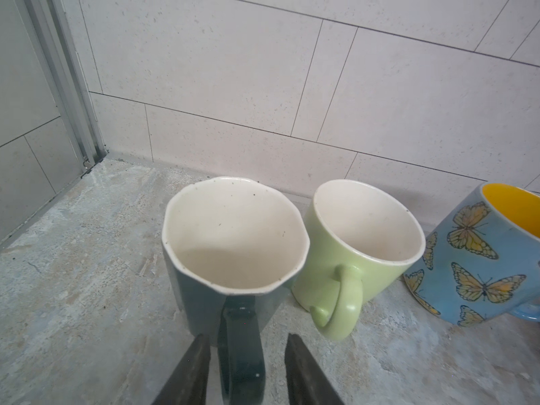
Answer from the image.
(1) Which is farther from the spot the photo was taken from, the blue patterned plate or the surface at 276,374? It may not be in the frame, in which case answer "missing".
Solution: missing
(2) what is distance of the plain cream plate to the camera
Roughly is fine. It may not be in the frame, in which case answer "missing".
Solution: missing
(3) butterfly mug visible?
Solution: Yes.
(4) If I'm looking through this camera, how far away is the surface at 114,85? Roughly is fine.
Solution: ~30 cm.
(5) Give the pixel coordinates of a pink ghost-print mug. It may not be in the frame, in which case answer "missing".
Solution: missing
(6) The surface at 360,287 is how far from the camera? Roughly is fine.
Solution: ~14 cm.
